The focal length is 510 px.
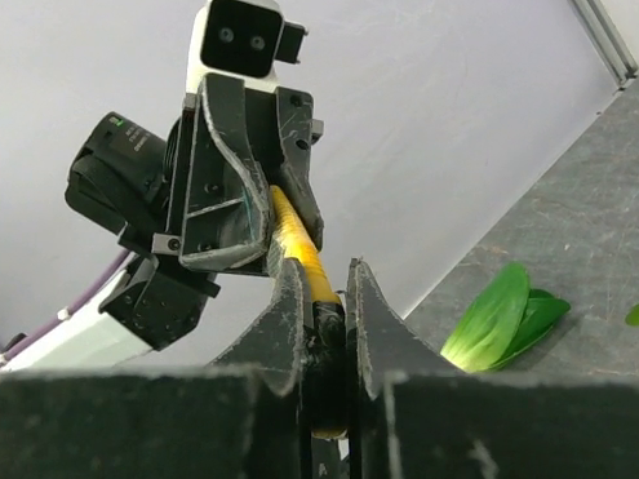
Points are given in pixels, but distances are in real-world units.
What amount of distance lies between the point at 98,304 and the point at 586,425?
39.9 cm

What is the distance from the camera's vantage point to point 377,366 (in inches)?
3.07

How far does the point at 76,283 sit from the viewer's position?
2.444 ft

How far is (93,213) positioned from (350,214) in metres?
0.511

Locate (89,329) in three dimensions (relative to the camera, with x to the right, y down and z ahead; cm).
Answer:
(-17.4, 6.8, 39.2)

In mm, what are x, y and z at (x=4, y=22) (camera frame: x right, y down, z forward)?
(-389, -268, 619)

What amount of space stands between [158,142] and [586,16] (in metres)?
0.762

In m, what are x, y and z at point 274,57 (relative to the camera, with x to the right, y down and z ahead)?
(-0.026, -0.107, 0.292)

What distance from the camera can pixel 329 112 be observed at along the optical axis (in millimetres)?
753

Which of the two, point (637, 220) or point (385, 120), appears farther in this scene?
point (385, 120)

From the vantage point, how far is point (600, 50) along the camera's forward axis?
2.679 feet

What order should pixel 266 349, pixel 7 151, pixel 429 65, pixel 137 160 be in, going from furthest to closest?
pixel 429 65 > pixel 7 151 > pixel 137 160 > pixel 266 349

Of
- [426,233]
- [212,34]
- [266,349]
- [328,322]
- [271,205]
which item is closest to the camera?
[266,349]

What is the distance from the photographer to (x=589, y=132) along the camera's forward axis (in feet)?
2.522

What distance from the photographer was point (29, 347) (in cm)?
43.5

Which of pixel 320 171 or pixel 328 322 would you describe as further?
pixel 320 171

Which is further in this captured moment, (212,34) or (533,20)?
(533,20)

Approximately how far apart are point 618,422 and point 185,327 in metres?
0.365

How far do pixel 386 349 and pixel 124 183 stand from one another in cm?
28.1

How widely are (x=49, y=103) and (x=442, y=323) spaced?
2.008ft

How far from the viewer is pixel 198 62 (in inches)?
11.34

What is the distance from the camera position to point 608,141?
72.4cm

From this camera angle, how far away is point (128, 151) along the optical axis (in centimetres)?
32.0
